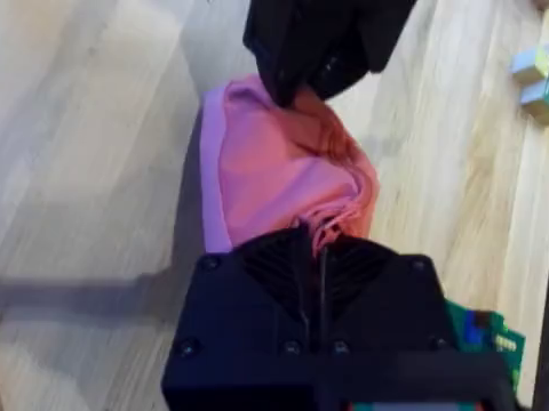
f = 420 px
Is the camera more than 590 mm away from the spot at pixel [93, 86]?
No.
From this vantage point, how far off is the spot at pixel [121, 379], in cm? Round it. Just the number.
29
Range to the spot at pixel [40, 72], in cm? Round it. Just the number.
28
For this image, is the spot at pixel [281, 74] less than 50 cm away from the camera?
Yes.
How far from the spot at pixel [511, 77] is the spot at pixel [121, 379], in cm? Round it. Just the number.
53
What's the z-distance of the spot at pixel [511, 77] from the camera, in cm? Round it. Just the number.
50
